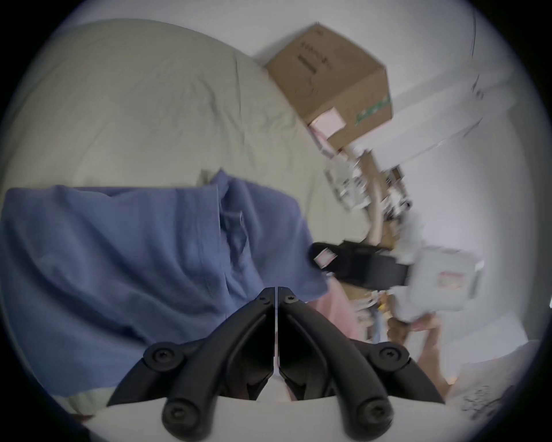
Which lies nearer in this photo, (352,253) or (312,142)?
(352,253)

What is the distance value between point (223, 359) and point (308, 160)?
48.5 cm

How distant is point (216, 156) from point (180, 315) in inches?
7.71

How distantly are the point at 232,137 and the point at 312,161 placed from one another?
1.005ft

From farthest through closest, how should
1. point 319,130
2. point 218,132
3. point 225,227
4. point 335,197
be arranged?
point 319,130, point 335,197, point 218,132, point 225,227

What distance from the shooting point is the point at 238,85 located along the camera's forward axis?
1.118 ft

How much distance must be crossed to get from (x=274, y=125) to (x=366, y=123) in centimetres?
82.3

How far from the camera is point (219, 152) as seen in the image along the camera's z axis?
0.701 feet

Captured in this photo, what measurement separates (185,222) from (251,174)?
14.2cm

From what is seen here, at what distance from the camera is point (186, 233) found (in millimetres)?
134

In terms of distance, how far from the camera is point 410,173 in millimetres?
2261

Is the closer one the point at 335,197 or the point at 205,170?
the point at 205,170

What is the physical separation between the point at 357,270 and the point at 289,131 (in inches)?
17.12

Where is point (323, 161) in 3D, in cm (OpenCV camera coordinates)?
(17.6, -23.0, 57.5)

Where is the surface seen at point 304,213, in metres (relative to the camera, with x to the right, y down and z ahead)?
(0.055, -0.016, 0.320)

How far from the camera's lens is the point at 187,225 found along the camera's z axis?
0.136 meters

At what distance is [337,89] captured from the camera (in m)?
0.524

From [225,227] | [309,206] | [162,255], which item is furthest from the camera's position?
[309,206]

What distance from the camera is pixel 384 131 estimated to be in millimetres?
2008

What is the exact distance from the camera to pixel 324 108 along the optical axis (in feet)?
2.066

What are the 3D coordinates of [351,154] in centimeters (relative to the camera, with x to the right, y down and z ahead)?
(58.6, -52.7, 112.5)

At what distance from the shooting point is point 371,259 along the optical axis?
14.8 centimetres

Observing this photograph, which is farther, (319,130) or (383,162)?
(383,162)
